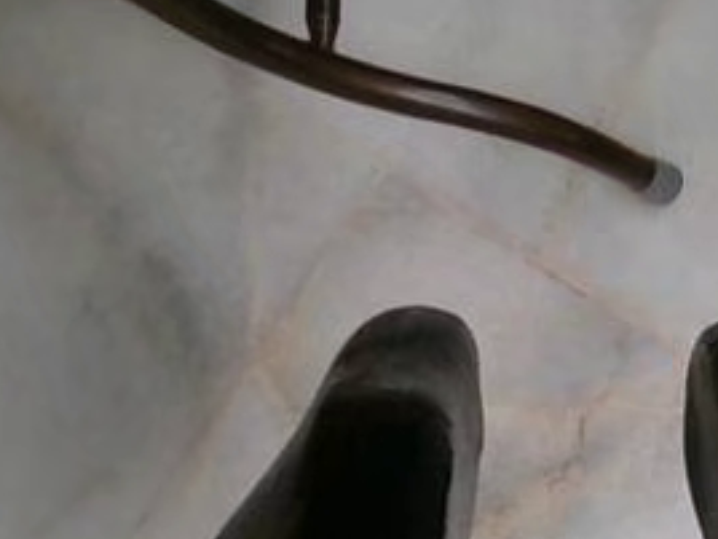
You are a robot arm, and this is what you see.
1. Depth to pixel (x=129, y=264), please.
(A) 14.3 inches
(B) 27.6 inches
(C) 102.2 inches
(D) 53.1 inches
(B) 27.6 inches
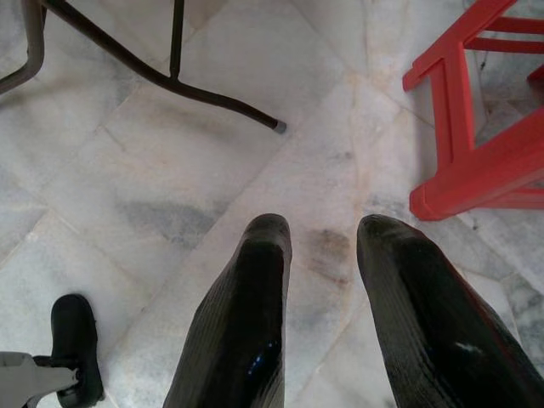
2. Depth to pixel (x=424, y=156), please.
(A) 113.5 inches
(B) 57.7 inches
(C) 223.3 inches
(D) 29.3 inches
(D) 29.3 inches
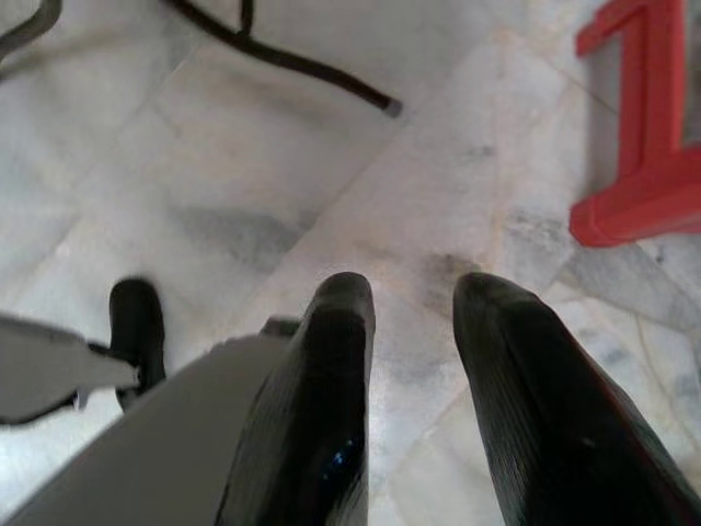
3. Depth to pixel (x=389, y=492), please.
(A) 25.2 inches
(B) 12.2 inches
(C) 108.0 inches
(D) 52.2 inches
(A) 25.2 inches
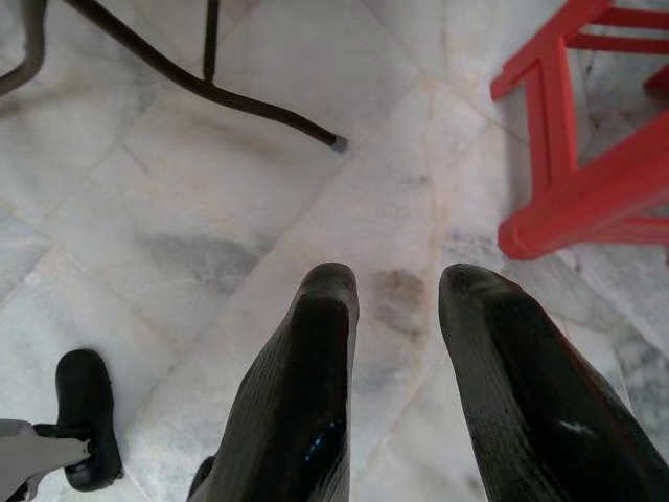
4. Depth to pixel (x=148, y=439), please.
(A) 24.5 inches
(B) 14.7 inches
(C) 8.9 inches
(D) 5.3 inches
(A) 24.5 inches
